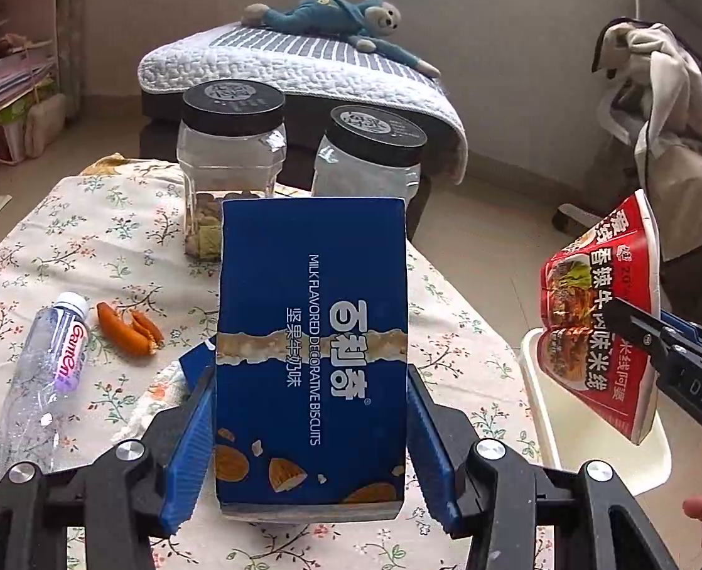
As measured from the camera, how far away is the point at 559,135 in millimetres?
1200

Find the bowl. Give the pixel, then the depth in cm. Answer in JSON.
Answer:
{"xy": [601, 317], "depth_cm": 19.4}

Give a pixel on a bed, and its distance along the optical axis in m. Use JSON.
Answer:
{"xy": [300, 66], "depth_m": 0.555}

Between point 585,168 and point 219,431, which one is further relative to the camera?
point 585,168

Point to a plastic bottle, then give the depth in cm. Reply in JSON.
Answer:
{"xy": [43, 373], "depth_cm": 19.9}

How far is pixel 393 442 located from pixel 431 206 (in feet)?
3.42

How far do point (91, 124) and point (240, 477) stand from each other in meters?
1.40

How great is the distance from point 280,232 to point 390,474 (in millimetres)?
77

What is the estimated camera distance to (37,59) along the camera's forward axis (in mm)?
722

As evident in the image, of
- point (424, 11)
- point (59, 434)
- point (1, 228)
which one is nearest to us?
point (59, 434)

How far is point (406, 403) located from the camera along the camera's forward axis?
0.345ft

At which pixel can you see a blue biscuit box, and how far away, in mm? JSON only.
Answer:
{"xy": [312, 341], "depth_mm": 106}

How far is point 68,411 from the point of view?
0.758 ft

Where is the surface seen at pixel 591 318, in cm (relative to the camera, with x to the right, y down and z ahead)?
(14.6, 2.0, 20.2)

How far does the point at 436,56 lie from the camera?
1.03 metres

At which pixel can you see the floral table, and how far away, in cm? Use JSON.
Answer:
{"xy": [5, 255], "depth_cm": 31.1}

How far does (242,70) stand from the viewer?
21.19 inches

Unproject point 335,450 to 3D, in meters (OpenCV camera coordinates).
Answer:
(-0.004, 0.046, 0.101)

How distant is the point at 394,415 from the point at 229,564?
19.5 cm

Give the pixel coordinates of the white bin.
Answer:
[550,398]

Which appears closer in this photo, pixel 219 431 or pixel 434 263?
pixel 219 431

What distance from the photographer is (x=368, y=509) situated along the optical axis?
0.10 metres

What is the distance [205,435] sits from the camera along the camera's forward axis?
92 mm
